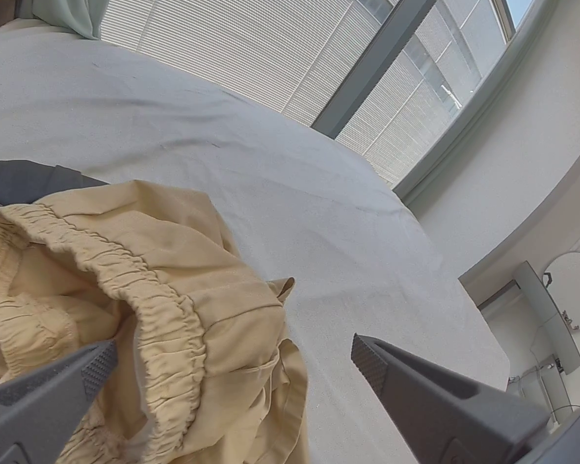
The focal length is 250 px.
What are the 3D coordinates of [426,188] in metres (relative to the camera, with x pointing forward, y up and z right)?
(2.039, 0.340, 1.143)

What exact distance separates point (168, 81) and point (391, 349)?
0.844 meters

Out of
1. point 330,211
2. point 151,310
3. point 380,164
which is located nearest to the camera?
point 151,310

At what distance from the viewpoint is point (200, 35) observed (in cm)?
88.1

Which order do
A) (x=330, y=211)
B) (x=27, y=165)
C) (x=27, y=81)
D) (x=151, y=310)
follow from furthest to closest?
(x=330, y=211)
(x=27, y=81)
(x=27, y=165)
(x=151, y=310)

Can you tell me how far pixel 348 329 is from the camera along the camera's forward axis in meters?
0.393

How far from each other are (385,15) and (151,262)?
1.696 m

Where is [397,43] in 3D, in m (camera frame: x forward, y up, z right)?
(1.144, 0.977, 0.630)

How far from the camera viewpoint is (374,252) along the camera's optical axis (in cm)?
65.8

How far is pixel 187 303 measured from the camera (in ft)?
0.342

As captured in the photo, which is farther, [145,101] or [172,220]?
[145,101]

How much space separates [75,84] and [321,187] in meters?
0.672

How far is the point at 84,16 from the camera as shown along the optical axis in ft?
1.564

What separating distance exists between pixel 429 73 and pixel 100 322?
1.979 meters

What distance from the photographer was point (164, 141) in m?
0.402

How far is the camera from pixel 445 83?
152.1 centimetres

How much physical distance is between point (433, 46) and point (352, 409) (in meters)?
1.852

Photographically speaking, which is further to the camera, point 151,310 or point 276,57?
point 276,57

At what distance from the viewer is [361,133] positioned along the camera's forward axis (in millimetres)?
1583

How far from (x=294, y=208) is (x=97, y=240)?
45.1cm

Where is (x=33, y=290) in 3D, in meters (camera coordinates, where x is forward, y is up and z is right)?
(0.110, -0.043, -0.164)

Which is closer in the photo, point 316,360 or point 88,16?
point 316,360

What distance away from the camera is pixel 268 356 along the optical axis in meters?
0.128
